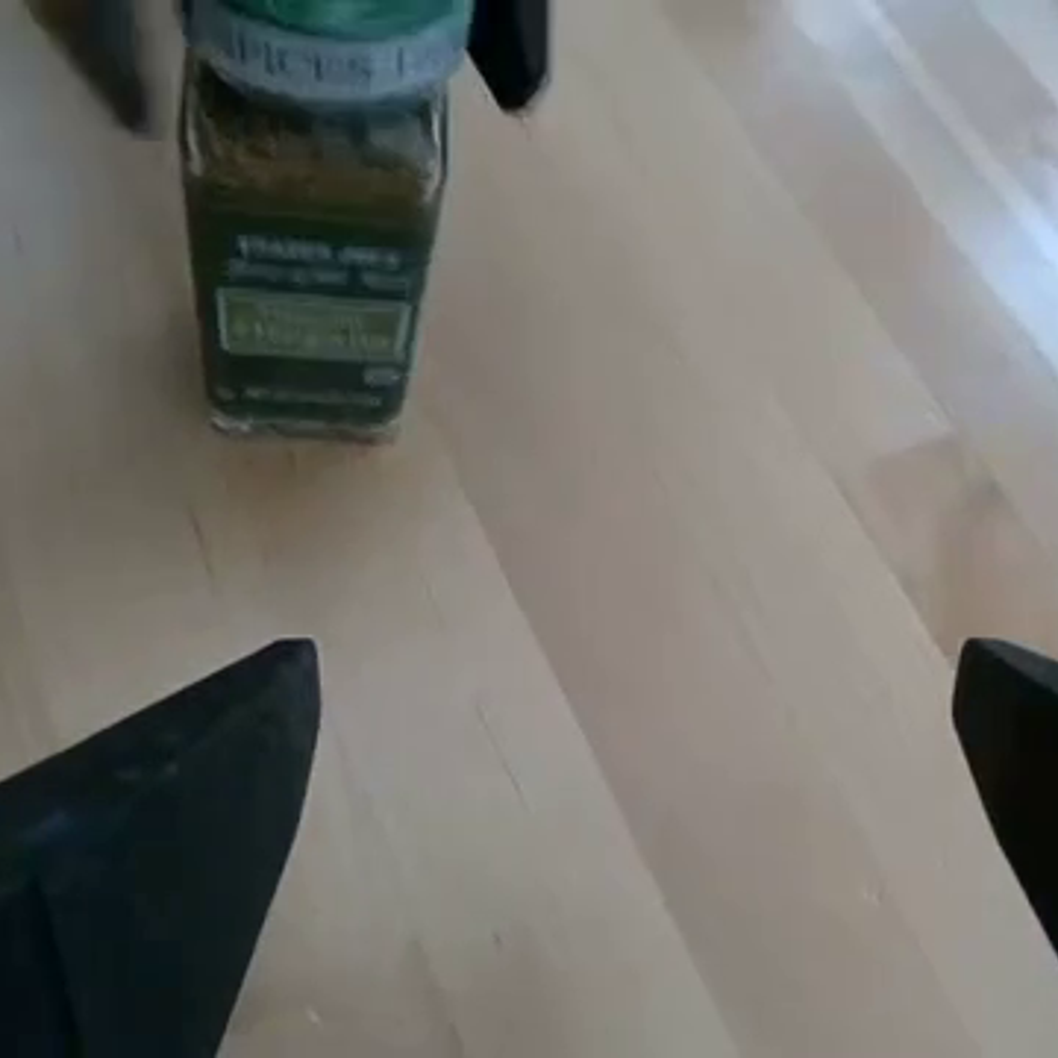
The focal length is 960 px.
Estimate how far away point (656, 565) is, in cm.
22.5
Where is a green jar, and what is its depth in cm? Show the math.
Location: (318, 54)
Opposite edges: (198, 52), (462, 52)
Size in pixels = 462 - 198 = 264 px
Actual size ≈ 3.8 cm
Depth = focal length × actual size / size in pixels = 960 × 3.8 / 264 = 13.8 cm
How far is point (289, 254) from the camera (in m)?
0.163
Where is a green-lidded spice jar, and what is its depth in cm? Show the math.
Location: (312, 180)
Opposite edges: (192, 244), (428, 273)
Size in pixels = √((428 - 192)² + (273 - 244)²) = 238 px
Actual size ≈ 4.0 cm
Depth = focal length × actual size / size in pixels = 960 × 4.0 / 238 = 16.1 cm
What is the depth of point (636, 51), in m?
0.309
